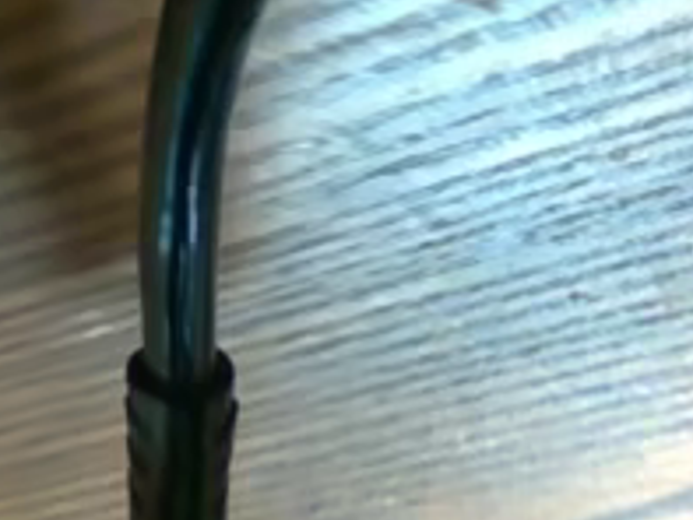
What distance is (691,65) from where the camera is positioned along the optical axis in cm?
8.9

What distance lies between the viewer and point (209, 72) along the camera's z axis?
7.9 centimetres

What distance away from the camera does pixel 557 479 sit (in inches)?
5.08

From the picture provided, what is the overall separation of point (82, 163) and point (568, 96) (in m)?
0.039

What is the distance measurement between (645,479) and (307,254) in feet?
0.171

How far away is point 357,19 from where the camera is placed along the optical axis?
0.273 feet

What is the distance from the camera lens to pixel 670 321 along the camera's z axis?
0.111 metres

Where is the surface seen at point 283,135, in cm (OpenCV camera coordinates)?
(-0.5, -1.0, 9.1)

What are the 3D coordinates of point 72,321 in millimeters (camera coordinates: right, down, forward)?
(-26, 6, 105)

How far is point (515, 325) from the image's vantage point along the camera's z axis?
0.359 ft

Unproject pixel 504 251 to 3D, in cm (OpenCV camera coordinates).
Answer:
(1.3, -0.1, 10.2)

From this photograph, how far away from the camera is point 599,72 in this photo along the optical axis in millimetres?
89

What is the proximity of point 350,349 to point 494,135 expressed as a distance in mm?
28

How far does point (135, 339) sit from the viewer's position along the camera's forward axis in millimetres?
108

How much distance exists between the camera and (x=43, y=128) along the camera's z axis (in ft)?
0.290

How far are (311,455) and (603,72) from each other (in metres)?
0.054

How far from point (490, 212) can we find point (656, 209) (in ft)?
0.045
